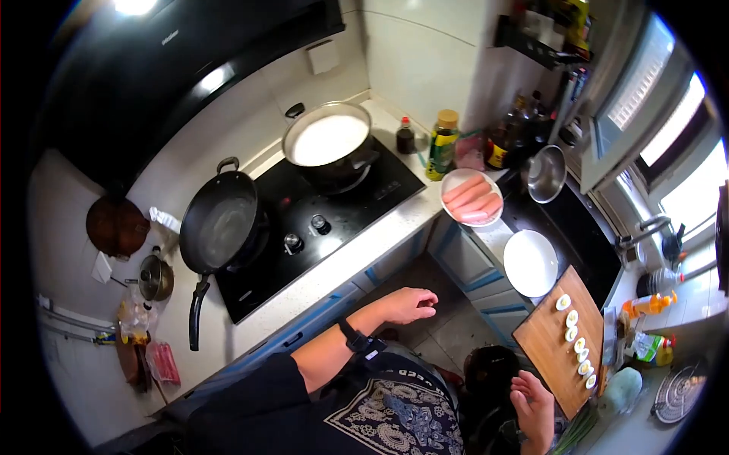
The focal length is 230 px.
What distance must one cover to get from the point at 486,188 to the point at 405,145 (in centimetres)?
29.4

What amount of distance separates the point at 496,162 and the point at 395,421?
742mm

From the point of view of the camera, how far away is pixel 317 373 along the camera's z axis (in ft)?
1.104

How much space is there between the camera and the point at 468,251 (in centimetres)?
84.0

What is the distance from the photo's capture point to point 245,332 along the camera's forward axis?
0.587 m

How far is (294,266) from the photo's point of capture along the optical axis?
657 millimetres

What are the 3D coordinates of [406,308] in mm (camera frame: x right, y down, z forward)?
(56, 133, 424)

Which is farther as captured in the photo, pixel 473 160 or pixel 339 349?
pixel 473 160

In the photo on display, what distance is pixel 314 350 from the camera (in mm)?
351

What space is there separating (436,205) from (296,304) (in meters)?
0.501

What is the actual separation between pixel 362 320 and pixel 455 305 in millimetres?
946

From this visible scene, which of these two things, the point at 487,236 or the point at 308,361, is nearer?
the point at 308,361

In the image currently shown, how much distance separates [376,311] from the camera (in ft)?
1.362

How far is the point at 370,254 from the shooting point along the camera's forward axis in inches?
25.43

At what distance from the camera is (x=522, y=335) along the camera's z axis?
1.642 feet

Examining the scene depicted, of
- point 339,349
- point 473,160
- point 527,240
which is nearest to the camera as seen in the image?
point 339,349

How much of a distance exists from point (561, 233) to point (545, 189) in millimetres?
362

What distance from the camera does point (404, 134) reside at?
667mm

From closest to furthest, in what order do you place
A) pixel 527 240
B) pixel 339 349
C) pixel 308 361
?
pixel 308 361 < pixel 339 349 < pixel 527 240

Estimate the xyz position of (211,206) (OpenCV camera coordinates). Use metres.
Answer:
(-0.558, -0.108, 0.635)

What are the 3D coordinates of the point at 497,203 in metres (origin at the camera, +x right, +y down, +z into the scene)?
(0.367, -0.106, 0.638)

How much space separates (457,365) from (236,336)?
1137mm
